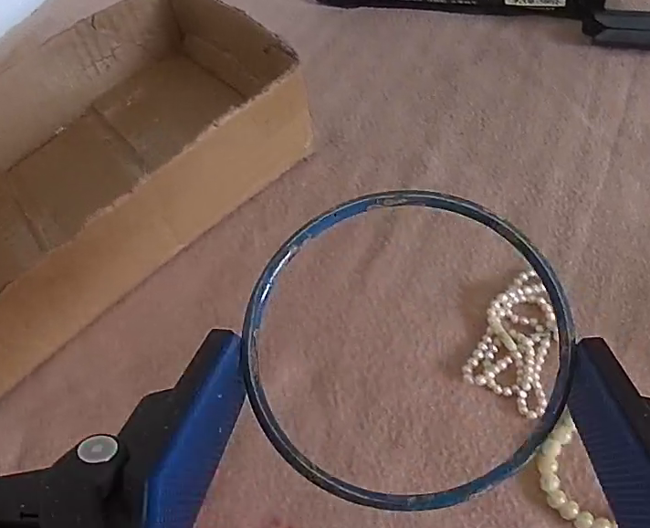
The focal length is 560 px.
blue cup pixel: not found
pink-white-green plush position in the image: not in this picture
